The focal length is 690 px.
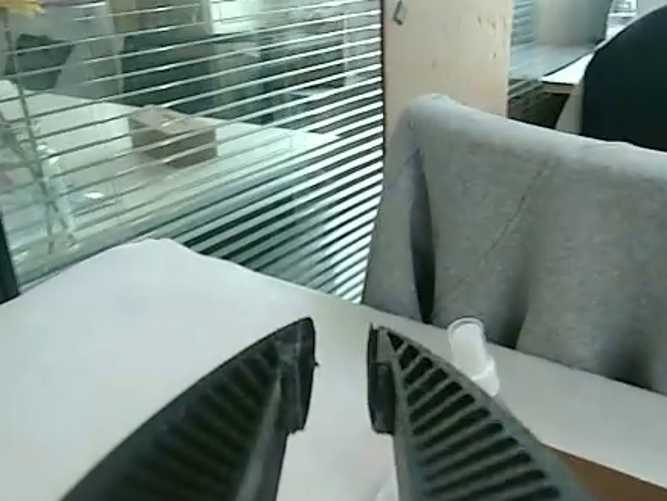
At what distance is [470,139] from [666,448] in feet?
0.922

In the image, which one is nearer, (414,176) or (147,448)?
(147,448)

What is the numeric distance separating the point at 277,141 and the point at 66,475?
2.383 feet

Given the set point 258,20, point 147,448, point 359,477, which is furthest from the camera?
point 258,20

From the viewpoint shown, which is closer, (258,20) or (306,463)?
(306,463)

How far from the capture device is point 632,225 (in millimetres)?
506

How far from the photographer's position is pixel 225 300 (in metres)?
0.698

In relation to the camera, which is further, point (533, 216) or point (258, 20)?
point (258, 20)

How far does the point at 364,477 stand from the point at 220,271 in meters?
0.343

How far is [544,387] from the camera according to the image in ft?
1.836

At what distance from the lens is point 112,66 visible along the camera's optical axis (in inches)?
34.54

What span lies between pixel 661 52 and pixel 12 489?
2.373ft

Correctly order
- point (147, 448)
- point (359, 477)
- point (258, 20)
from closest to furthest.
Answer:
point (147, 448) → point (359, 477) → point (258, 20)

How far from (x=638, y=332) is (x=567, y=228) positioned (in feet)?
0.337

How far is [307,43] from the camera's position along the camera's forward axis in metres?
1.124

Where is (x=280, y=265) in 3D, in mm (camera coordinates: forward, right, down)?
(1191, -92, 25)

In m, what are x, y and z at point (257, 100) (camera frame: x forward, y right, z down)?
(1.073, -0.119, -0.235)

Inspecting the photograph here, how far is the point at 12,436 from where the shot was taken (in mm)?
522

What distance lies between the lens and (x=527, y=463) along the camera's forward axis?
9.1 cm

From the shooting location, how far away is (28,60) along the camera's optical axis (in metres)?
0.800

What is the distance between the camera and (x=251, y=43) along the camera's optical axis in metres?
1.036

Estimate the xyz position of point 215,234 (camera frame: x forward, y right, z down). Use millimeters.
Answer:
(1066, -180, -25)

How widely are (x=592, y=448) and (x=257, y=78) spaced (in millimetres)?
764
